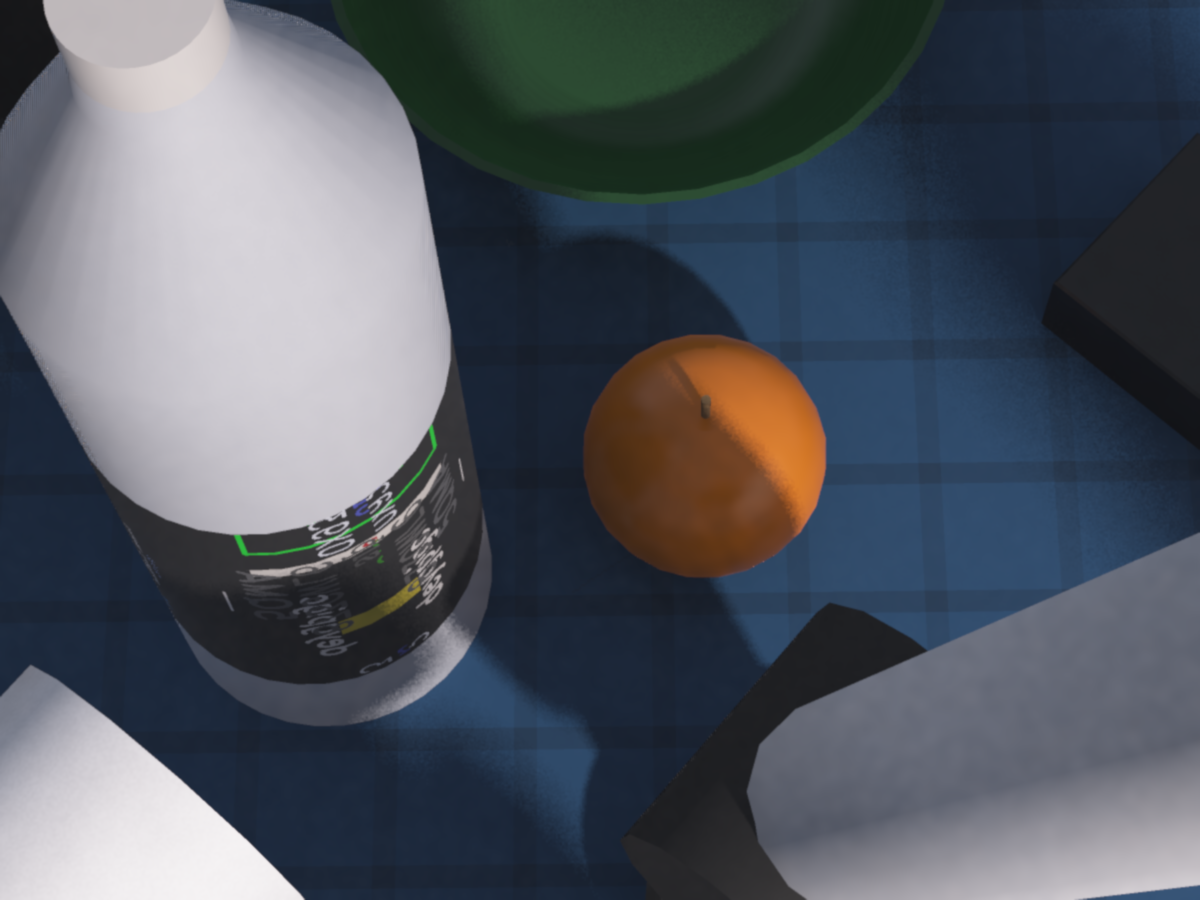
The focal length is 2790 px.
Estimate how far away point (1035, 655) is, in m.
0.417
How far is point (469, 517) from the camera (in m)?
0.698
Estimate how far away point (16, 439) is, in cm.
78.7
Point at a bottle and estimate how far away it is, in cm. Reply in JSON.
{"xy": [252, 344], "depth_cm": 53.2}
